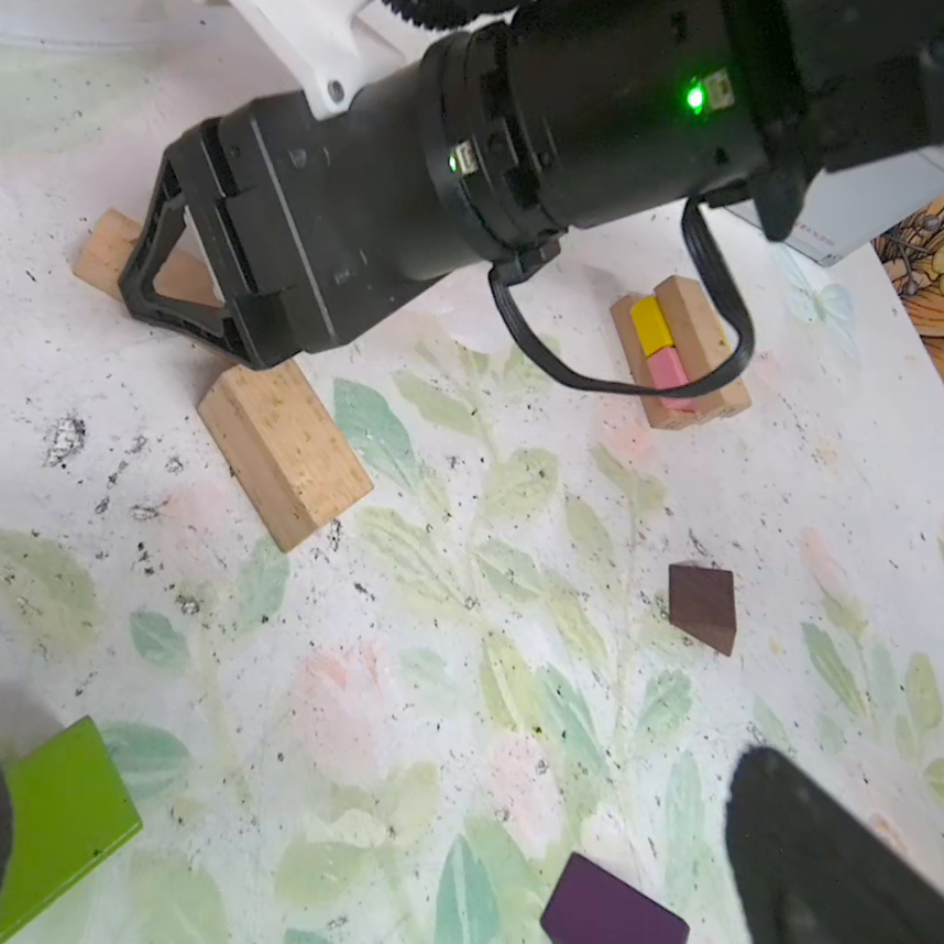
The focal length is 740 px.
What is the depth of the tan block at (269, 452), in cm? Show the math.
Real size ≈ 3.9 cm
Edge pixels: (234, 475), (331, 415)
Size in the image = sqrt((331 - 234)^2 + (475 - 415)^2) = 114 px
Distance from the camera = focal length * real size / size in the image = 740 * 3.9 / 114 = 25.3 cm
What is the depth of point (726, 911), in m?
0.30
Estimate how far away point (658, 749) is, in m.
0.32
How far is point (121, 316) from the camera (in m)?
0.28
